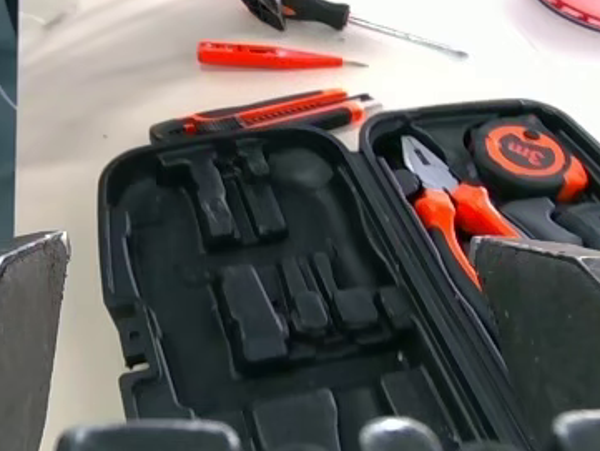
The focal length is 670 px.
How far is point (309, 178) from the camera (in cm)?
34.8
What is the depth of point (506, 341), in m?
0.092
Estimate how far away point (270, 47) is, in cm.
44.3
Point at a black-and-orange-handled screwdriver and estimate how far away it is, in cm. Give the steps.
Position in the image: (329, 109)
Opposite edges: (160, 122), (379, 105)
Apparent size = sqrt((379 - 160)^2 + (122 - 105)^2) = 220 px
Actual size ≈ 13.6 cm
Distance from the camera = focal length * actual size / apparent size = 670 * 13.6 / 220 = 41.4 cm
